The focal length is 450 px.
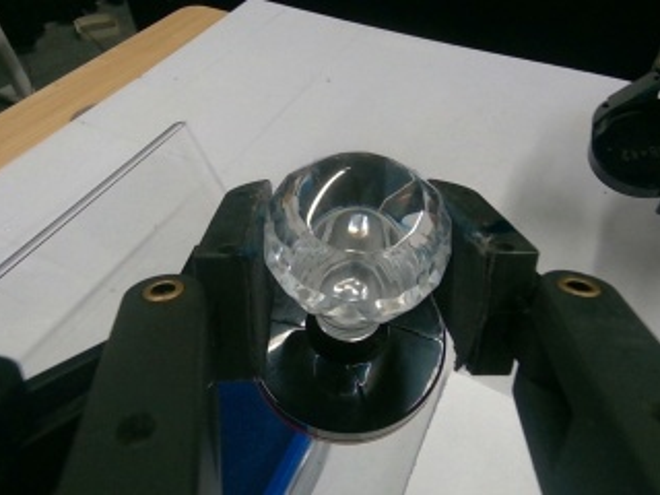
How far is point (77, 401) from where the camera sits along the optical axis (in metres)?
0.068

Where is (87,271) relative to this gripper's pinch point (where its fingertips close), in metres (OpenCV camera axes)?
(-0.111, 0.015, 0.089)

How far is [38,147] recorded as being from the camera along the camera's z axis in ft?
1.140

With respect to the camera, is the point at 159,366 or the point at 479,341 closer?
the point at 159,366

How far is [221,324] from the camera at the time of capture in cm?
8.3

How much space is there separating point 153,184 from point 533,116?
328 mm

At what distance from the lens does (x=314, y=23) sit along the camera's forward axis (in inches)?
19.58

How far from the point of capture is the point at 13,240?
28.7cm

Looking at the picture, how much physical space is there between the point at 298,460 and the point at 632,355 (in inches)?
6.38

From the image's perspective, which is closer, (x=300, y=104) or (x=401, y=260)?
(x=401, y=260)

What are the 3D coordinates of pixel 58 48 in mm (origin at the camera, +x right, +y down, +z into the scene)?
(-1121, -823, 1827)

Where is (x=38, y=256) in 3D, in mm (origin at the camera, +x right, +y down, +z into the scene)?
(-112, 4, 170)

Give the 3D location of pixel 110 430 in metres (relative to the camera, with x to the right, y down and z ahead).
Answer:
(-0.025, 0.021, 0.051)

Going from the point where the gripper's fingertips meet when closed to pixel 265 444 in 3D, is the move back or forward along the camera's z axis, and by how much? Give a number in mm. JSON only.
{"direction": "forward", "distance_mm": 89}

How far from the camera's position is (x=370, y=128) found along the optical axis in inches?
14.76

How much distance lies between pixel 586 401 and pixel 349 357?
0.177 feet

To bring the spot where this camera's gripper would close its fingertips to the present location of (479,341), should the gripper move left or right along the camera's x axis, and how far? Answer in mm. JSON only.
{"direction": "right", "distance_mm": 24}

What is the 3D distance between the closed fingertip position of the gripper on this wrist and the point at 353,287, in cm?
2.6

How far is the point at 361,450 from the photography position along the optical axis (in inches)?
8.25

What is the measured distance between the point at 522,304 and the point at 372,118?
0.326 meters

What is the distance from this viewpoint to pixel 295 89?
41.2cm

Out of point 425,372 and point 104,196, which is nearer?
point 425,372

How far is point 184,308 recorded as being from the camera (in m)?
0.072

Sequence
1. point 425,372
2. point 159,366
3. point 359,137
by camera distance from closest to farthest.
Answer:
point 159,366 < point 425,372 < point 359,137

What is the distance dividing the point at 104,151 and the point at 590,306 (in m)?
0.363

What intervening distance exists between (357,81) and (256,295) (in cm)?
37.9

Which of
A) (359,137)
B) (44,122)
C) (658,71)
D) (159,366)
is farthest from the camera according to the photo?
(44,122)
